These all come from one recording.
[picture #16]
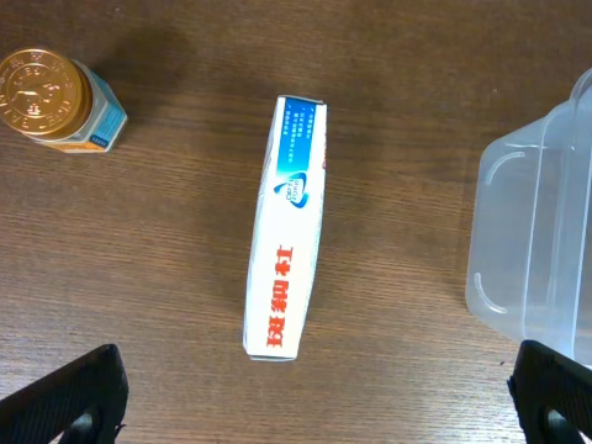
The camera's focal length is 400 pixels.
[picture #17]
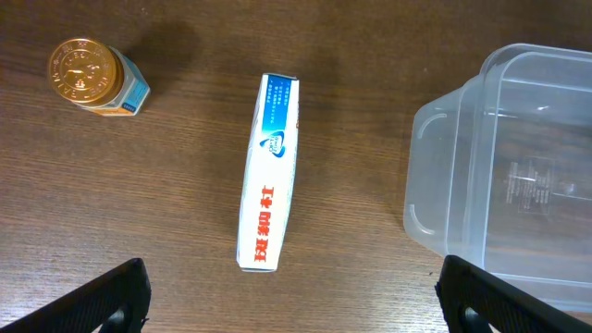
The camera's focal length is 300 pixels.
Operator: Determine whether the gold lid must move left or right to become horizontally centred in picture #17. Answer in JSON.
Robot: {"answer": "right"}
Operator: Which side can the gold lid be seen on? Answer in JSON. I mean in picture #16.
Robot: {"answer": "left"}
